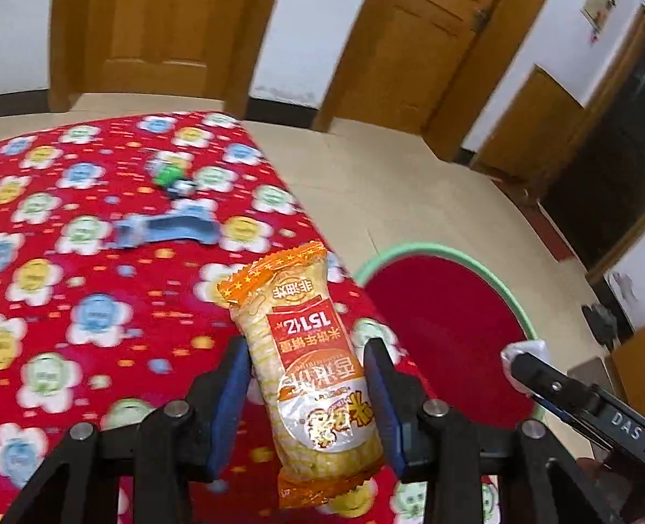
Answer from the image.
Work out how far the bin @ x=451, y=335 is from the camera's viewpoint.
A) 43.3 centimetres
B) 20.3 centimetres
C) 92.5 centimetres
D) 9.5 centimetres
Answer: A) 43.3 centimetres
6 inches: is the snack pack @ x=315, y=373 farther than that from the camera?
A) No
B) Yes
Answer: A) No
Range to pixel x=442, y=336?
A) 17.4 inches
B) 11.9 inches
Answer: A) 17.4 inches
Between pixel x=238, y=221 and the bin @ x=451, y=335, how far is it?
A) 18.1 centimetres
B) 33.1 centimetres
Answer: B) 33.1 centimetres
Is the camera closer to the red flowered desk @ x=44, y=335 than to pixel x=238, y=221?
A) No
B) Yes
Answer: B) Yes
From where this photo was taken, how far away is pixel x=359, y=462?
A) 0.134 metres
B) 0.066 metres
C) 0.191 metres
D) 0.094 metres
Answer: D) 0.094 metres
